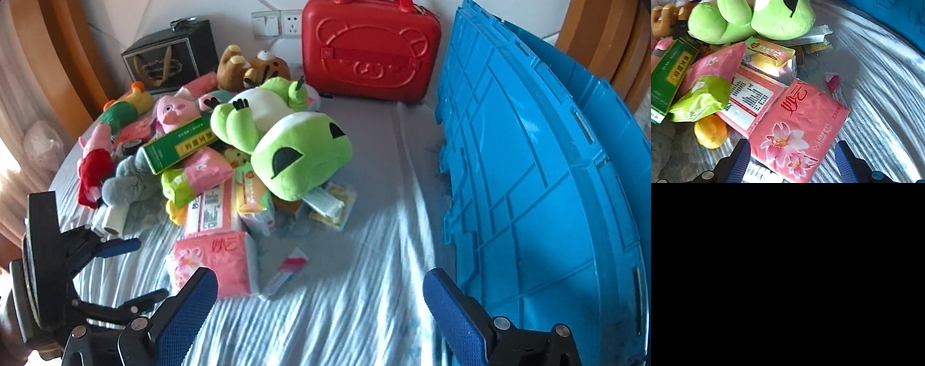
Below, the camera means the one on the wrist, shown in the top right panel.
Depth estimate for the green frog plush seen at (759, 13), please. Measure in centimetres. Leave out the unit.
20.9

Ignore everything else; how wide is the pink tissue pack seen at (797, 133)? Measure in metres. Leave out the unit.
0.085

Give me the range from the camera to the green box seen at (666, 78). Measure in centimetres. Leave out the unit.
20.3

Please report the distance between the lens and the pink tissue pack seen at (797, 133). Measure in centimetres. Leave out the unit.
19.0

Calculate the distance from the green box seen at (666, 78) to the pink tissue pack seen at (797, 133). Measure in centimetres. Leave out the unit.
20.7

